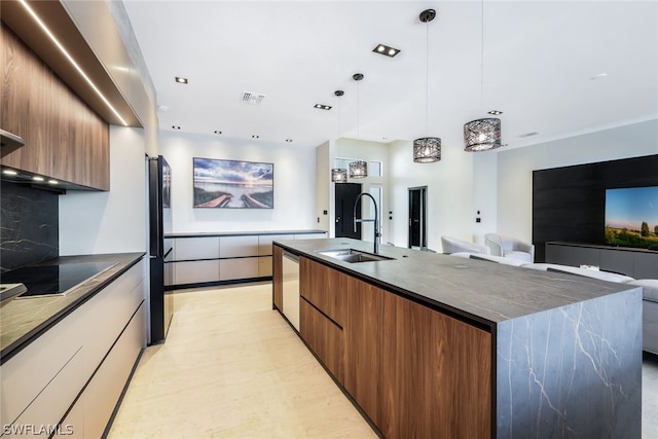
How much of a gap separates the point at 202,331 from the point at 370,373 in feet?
7.16

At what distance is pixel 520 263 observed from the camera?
286 cm

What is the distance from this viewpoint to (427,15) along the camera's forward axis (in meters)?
2.21

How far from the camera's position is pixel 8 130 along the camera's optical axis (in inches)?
47.7

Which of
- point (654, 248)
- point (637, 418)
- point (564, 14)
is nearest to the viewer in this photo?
point (637, 418)

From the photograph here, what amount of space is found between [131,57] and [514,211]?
7369 mm

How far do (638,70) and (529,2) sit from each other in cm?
217

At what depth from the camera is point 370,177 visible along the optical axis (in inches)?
321

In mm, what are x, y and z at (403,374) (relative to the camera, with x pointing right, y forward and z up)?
(350, 1334, -729)

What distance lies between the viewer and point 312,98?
3.84 meters

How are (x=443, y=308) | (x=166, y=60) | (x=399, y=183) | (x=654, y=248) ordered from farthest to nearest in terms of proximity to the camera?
(x=399, y=183) > (x=654, y=248) > (x=166, y=60) > (x=443, y=308)

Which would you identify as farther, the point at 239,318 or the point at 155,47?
the point at 239,318

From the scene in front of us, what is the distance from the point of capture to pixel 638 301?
132 centimetres

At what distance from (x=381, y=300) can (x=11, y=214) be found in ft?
7.78

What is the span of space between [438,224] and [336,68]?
5436 mm

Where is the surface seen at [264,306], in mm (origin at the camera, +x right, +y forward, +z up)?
(-870, 3844, -1183)

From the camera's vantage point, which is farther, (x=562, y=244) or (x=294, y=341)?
(x=562, y=244)

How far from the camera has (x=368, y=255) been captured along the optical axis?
8.36 feet

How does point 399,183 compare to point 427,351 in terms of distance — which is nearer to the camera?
point 427,351

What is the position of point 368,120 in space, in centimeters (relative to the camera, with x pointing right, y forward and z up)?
(67, 482, 168)

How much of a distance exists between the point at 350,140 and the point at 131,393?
22.4 feet

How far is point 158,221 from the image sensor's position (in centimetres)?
274

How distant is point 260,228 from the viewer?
5.89 m
